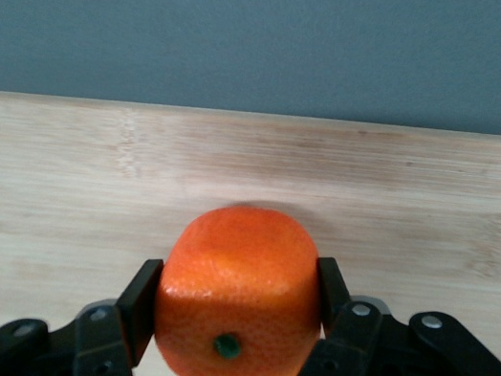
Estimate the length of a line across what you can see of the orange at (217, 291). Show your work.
Physical size ~ 6.0 cm
Opposite edges: (158, 291), (318, 291)
Size in pixels = 318 - 158 = 160 px
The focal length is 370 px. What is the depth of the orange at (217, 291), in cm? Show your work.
Distance from the camera = focal length * physical size / size in pixels = 370 * 6.0 / 160 = 13.9 cm
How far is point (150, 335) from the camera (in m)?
0.138
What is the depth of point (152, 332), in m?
0.139
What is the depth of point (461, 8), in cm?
16.6
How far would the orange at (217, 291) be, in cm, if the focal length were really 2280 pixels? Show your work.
Distance from the camera = focal length * physical size / size in pixels = 2280 * 6.0 / 160 = 85.5 cm
